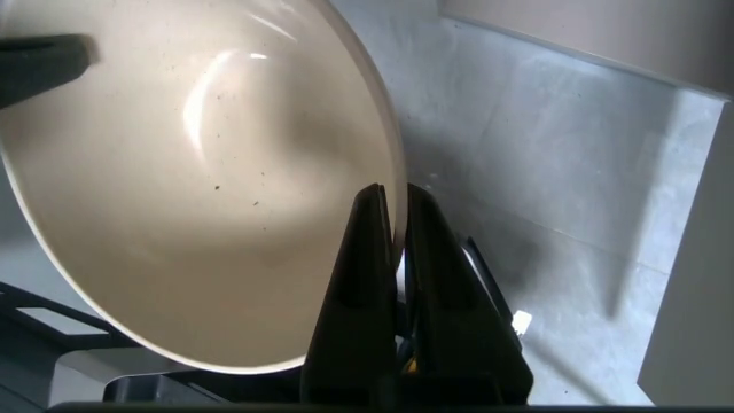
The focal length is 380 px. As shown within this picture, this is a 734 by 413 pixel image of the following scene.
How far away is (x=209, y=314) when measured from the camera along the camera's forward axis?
0.168 meters

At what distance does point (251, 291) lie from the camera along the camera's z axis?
0.579 feet

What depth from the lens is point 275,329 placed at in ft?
0.532

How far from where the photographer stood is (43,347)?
45.7 cm

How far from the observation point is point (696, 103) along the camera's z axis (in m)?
0.498
